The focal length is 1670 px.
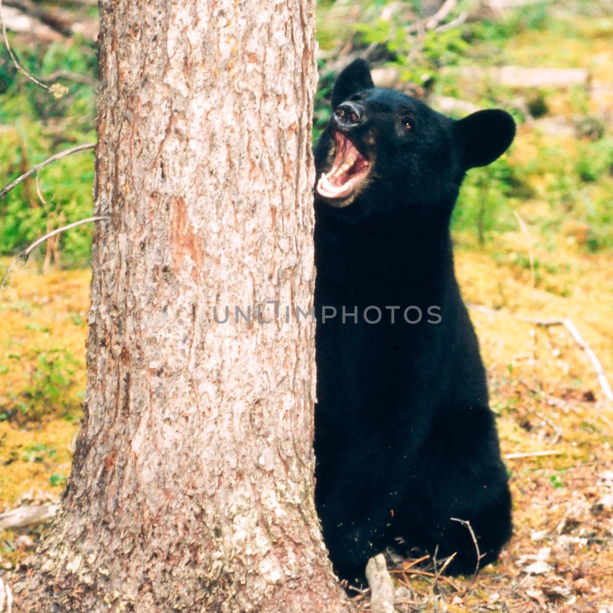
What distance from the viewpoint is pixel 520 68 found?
49.6ft

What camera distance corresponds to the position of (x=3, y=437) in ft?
25.5

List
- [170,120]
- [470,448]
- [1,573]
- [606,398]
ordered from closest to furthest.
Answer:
[170,120] → [1,573] → [470,448] → [606,398]

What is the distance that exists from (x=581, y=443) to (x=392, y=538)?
1.62 meters

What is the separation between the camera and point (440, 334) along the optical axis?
7.22 metres

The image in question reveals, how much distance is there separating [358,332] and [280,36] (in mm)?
2434

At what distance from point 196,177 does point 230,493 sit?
40.1 inches

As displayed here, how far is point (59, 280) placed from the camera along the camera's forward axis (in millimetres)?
10167

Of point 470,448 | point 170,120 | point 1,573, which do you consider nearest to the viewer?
point 170,120

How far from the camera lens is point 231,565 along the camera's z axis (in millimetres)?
5184

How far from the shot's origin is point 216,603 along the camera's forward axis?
5200 mm

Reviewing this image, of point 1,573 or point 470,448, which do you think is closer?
point 1,573

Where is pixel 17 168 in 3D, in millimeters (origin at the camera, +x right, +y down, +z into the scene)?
(-1872, -891, 10845)

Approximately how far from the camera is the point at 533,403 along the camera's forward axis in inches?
374

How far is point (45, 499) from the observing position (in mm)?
7253

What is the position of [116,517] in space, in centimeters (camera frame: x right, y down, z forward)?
(-59, 65, 515)

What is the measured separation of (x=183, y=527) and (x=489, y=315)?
5.88m

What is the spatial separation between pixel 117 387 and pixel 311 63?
114cm

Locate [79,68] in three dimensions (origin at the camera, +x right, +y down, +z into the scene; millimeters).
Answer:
(-1624, -1705, 11994)

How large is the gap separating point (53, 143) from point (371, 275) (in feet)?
16.4

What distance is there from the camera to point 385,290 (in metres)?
7.13

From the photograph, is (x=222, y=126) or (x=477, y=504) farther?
(x=477, y=504)

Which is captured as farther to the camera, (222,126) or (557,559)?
(557,559)
